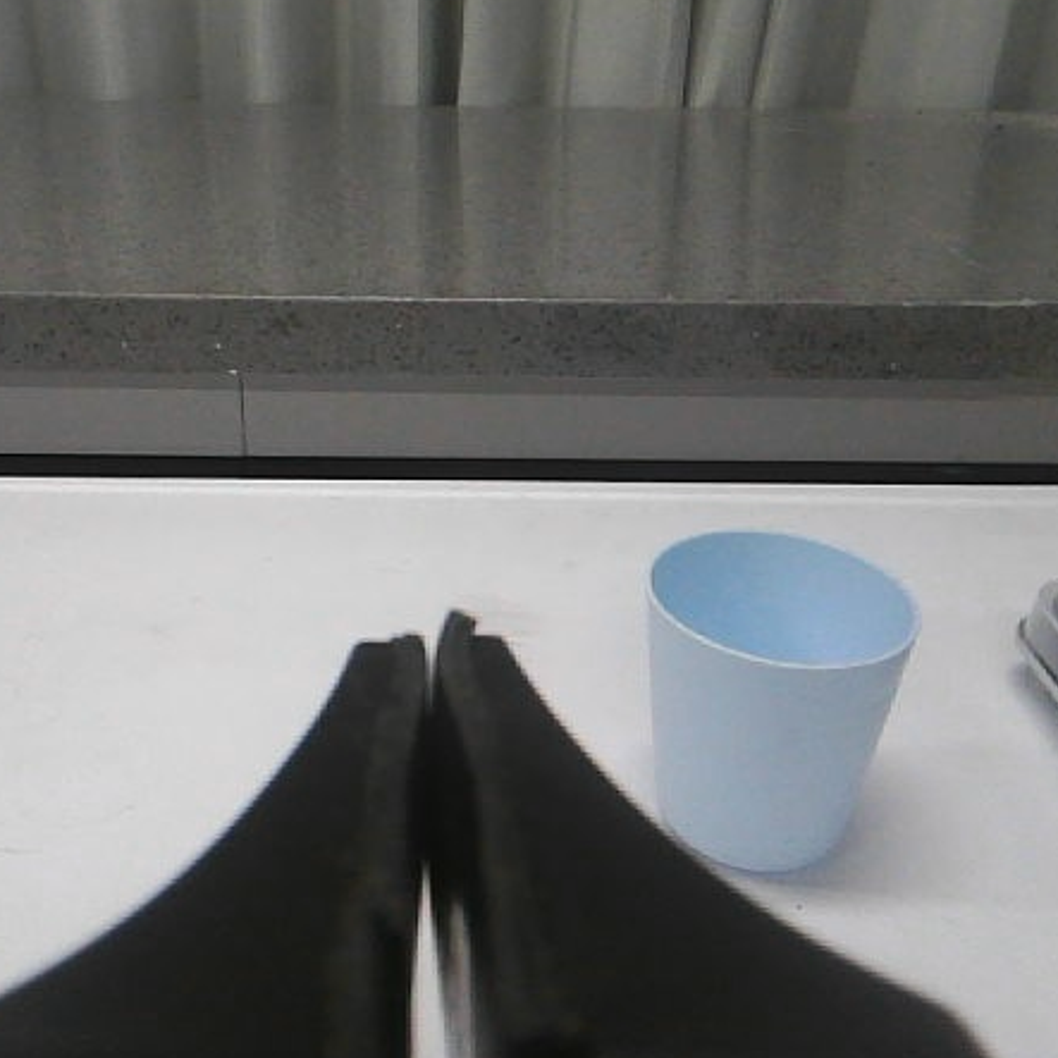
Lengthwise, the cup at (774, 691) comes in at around 10.3 centimeters.
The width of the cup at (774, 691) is 6.8 centimeters.
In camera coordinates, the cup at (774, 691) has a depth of 31.7 centimeters.
